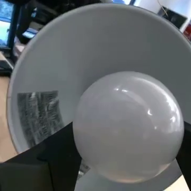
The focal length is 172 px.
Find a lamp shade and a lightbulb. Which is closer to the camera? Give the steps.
Lamp shade: pixel (45, 69), depth: about 12.1 cm
Lightbulb: pixel (127, 124), depth: about 7.4 cm
Comparison: 7.4 < 12.1
Closer: lightbulb
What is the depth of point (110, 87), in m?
0.079
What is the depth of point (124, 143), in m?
0.074
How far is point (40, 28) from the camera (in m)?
0.219
